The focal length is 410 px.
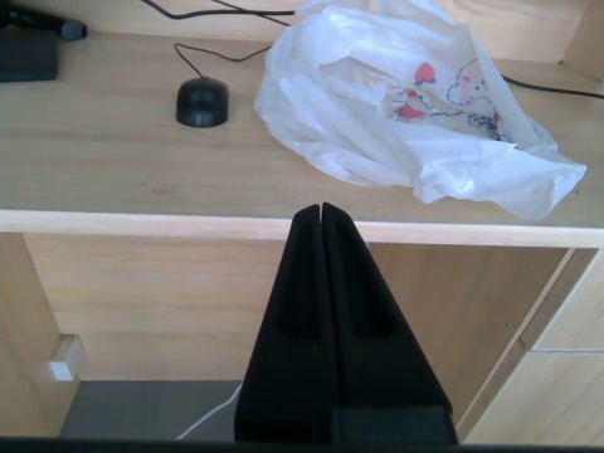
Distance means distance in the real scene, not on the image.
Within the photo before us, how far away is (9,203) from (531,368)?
47.9 centimetres

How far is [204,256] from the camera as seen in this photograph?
37.39 inches

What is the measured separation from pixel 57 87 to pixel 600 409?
72.5cm

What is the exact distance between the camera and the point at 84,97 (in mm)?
437

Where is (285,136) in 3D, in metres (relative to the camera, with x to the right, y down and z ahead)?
(-0.016, -0.080, 0.366)

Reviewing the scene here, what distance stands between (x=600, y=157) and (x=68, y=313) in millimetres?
1140

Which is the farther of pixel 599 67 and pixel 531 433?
pixel 599 67

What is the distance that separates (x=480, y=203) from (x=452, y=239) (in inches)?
1.67

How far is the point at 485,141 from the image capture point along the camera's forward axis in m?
0.25

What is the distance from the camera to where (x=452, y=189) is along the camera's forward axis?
0.866 ft

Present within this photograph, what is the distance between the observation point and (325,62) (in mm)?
515

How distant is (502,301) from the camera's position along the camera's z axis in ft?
1.42

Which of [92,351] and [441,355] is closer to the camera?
[441,355]

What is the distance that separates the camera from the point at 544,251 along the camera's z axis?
1.222 ft

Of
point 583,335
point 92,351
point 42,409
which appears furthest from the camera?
point 92,351

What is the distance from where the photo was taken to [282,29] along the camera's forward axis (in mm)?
672

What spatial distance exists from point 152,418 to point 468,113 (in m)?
1.15

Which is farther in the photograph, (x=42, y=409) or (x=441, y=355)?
(x=42, y=409)

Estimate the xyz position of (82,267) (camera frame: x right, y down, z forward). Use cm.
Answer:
(-52.0, 9.7, 93.8)

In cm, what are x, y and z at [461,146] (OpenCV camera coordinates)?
(9.7, -4.8, 25.0)

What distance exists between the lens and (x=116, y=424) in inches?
44.46

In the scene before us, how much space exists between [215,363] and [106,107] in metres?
0.95

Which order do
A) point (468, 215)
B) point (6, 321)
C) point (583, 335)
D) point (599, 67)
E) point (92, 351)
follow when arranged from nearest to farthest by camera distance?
point (468, 215) < point (583, 335) < point (599, 67) < point (6, 321) < point (92, 351)
